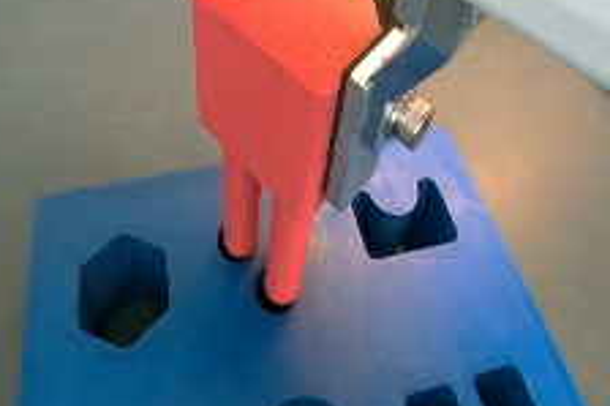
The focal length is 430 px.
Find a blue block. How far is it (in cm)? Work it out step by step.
Location: (415, 355)
Endpoints: (25, 339), (551, 339)
Apparent size = 551 − 25 = 526 px
Real size ≈ 23.4 cm
Depth = focal length × real size ÷ apparent size = 430 × 23.4 ÷ 526 = 19.1 cm
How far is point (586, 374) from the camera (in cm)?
24.1
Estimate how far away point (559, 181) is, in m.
0.31
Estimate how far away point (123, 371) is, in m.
0.18
